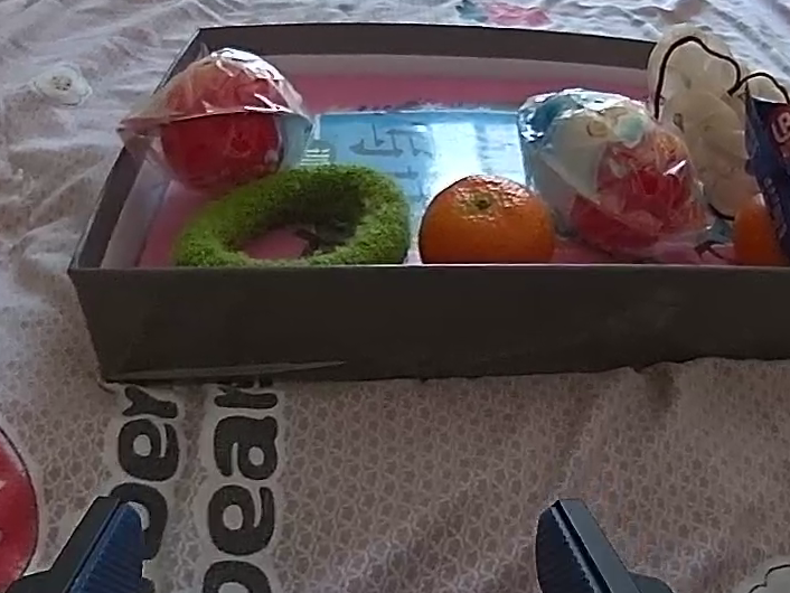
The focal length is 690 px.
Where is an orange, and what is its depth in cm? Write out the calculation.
Pixel: (483, 219)
Edge pixels: (422, 220), (550, 218)
Span in pixels = sqrt((550 - 422)^2 + (220 - 218)^2) = 128 px
Actual span ≈ 3.7 cm
Depth = focal length * actual span / span in pixels = 690 * 3.7 / 128 = 19.9 cm
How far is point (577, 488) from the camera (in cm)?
15.8
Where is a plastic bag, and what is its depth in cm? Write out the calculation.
Pixel: (229, 118)
Edge pixels: (172, 176), (281, 74)
Span in pixels = sqrt((281 - 172)^2 + (176 - 74)^2) = 149 px
Actual span ≈ 5.1 cm
Depth = focal length * actual span / span in pixels = 690 * 5.1 / 149 = 23.6 cm
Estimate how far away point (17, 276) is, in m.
0.23
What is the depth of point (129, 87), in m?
0.35
